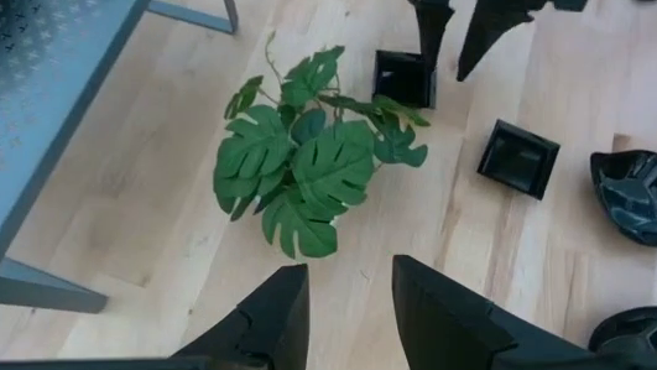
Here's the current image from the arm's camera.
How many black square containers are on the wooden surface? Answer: Two.
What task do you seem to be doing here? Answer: You seem to be reaching down to pick up or arrange the green leafy plant.
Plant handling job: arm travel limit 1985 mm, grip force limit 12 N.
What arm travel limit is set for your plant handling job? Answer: 1985 mm.
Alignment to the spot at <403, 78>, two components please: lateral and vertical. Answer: Right by 84 millimetres / up by 32 millimetres
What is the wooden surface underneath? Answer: The wooden surface is under the green leafy plant and the black square containers.
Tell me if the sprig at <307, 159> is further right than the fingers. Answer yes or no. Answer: No
